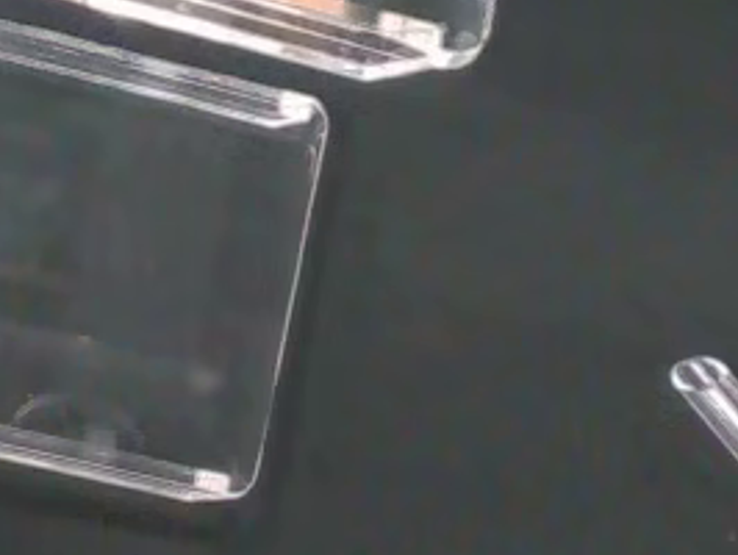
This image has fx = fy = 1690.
Operator: Work out how far point (x=522, y=79) is from the camera's viewpoint. Use mm. Number only.
Robot: 409
Operator: Point (x=115, y=248) from point (x=234, y=420), distance in mm? Number only.
Robot: 47
Operator: What's the z-distance of point (x=597, y=181) from the camera in mm? Number only.
Robot: 403
